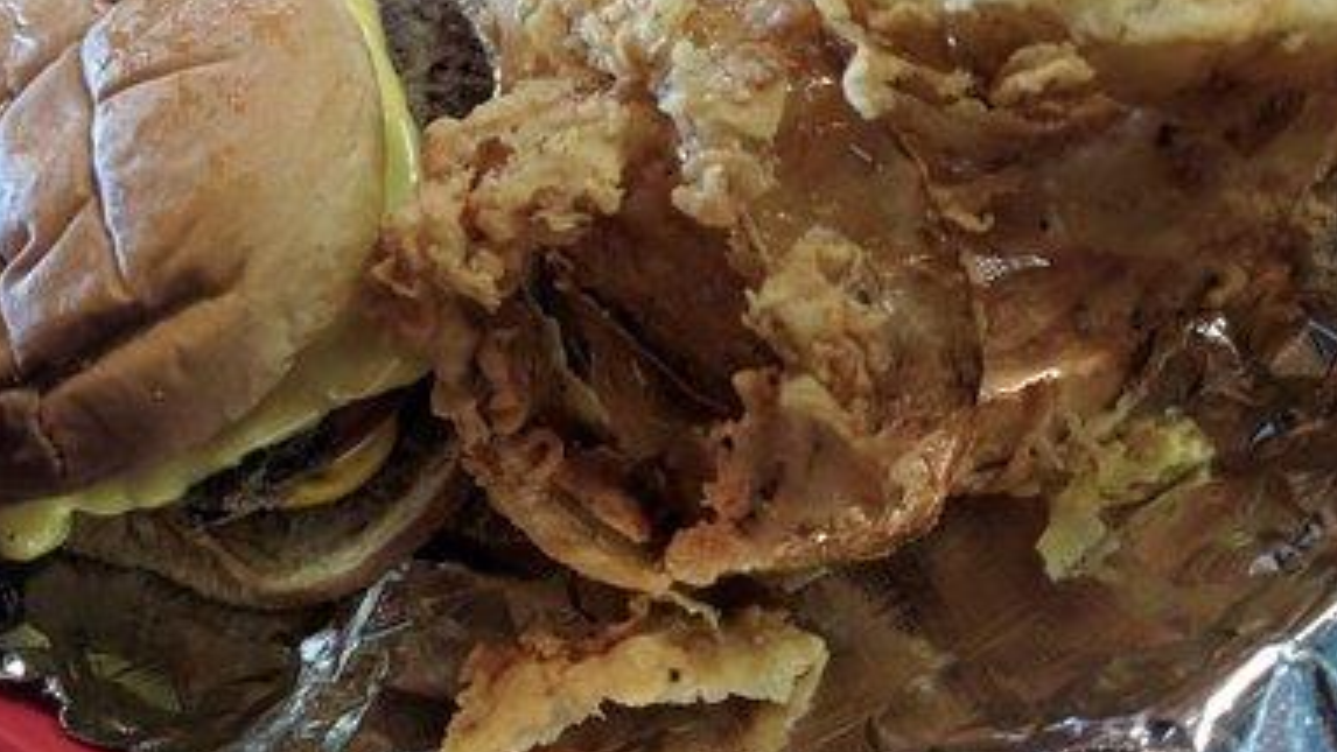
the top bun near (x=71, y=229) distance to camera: 0.40 meters
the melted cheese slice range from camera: 0.42 meters
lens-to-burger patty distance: 0.43 meters
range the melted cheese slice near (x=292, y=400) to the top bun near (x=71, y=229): 0.04 meters
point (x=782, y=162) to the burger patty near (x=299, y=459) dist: 0.09 meters
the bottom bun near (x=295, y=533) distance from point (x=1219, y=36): 0.17 meters
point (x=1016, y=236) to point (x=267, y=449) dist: 0.12 meters
